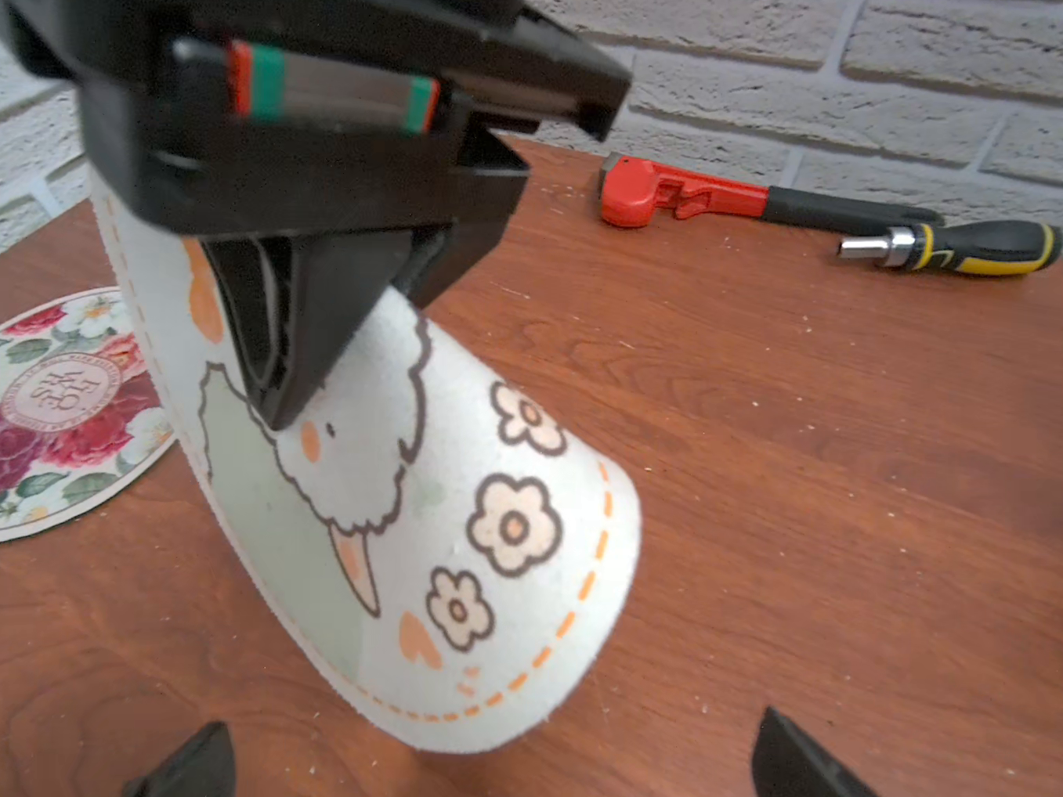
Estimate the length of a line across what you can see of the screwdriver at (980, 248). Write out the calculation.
Physical size ≈ 12.9 cm
Edges: (838, 248), (1061, 248)
Size in the image = 1061 − 838 = 223 px
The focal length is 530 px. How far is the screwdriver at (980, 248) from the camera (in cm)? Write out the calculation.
Distance from the camera = focal length × physical size ÷ size in the image = 530 × 12.9 ÷ 223 = 30.7 cm
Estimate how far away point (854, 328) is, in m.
0.30
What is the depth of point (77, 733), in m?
0.21
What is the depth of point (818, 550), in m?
0.23
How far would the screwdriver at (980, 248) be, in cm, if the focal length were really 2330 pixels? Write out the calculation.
Distance from the camera = focal length × physical size ÷ size in the image = 2330 × 12.9 ÷ 223 = 134.8 cm
